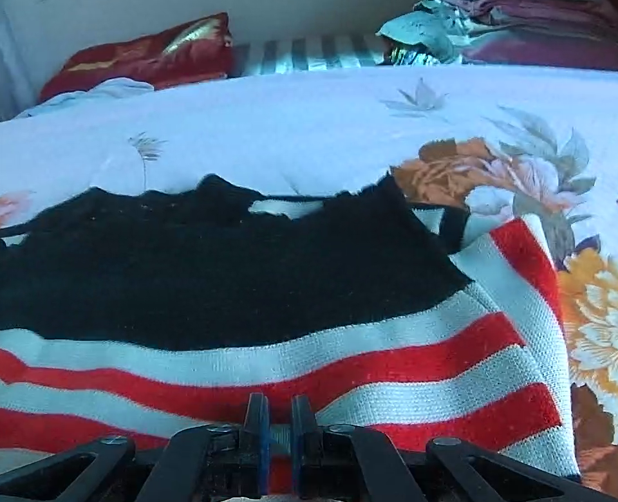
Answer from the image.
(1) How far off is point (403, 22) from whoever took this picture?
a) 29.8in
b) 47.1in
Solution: b)
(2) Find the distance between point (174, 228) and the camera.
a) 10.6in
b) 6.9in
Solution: a)
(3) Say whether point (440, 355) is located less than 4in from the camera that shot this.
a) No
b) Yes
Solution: a)
